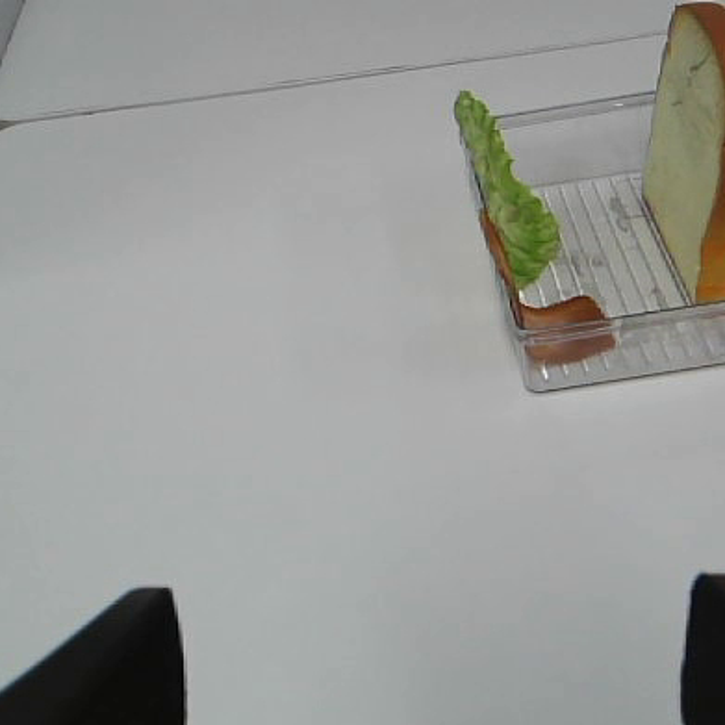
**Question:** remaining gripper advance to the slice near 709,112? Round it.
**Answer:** Around 36 centimetres.

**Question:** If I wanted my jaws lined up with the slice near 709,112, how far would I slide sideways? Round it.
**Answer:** 14 centimetres to the right.

